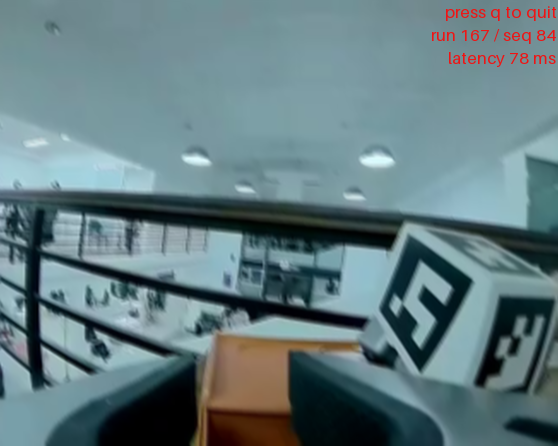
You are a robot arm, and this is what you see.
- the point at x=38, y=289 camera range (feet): 2.4
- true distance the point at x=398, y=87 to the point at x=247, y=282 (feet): 20.6
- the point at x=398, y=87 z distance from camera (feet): 11.4
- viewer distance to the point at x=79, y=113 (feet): 10.2
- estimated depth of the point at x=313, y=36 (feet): 9.1
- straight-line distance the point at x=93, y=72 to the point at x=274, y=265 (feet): 21.4
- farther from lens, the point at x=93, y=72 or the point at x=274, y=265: point at x=274, y=265
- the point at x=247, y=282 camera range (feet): 25.1
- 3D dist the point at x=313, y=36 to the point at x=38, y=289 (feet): 11.6
